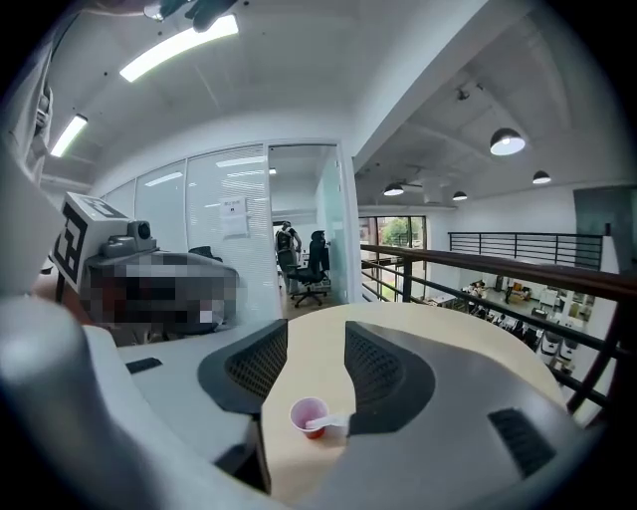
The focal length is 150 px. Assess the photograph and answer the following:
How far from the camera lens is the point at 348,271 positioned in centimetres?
182.7

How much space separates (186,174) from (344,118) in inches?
87.89

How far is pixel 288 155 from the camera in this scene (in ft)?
6.23

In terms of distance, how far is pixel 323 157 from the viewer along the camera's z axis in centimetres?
202.9

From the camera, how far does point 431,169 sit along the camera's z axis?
3912mm

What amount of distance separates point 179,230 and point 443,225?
26.078 ft

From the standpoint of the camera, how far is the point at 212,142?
4.846ft

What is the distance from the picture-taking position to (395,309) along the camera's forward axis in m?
0.69

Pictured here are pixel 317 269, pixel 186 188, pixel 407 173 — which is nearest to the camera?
pixel 186 188

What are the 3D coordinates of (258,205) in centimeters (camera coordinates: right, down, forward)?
(-68.1, -53.6, 165.3)

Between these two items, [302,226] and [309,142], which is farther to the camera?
[302,226]

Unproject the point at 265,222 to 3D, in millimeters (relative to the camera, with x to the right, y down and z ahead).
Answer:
(-597, -337, 1683)

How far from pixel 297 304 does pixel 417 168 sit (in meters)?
5.17

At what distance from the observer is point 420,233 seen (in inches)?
216.71

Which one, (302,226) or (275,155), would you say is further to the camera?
(302,226)

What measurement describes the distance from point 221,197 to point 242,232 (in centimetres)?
50.9

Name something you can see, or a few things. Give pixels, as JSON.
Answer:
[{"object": "cup", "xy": [309, 417]}]

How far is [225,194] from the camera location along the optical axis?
1582 millimetres
